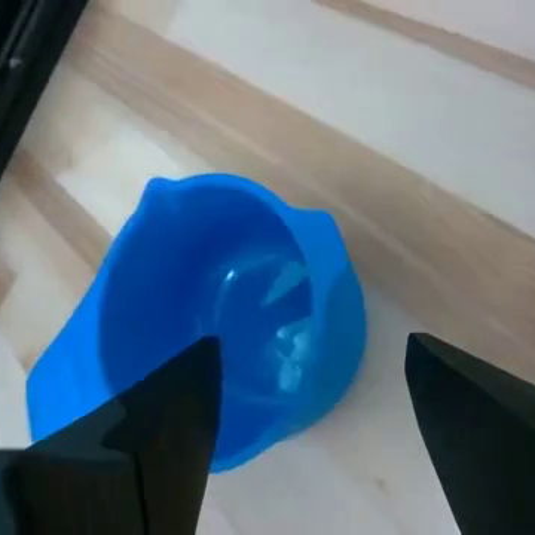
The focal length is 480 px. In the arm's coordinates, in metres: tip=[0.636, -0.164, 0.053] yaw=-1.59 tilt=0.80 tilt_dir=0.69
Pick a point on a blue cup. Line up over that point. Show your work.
Blue cup: at (228, 266)
Going straight down, the gripper lands at: (384, 362)
Offset right in the image ≈ -0.052 m
Offset up in the image ≈ 0.034 m
Image right, in the arm's axes = (cos(yaw), sin(yaw)) = (cos(-1.59), sin(-1.59)) = (-0.019, -1.000)
Image up, in the arm's axes = (-sin(yaw), cos(yaw)) = (1.000, -0.019)
Move = offset right × image right + offset up × image up = -0.052 × (-0.019, -1.000) + 0.034 × (1.000, -0.019) = (0.035, 0.051) m
Goal = tip + move = (0.636, -0.164) + (0.035, 0.051) = (0.671, -0.113) m
Distance to move = √(0.035² + 0.051²) = 0.062 m
Lined up before moving (within 0.02 m)? 0.062 ≥ 0.02, so no
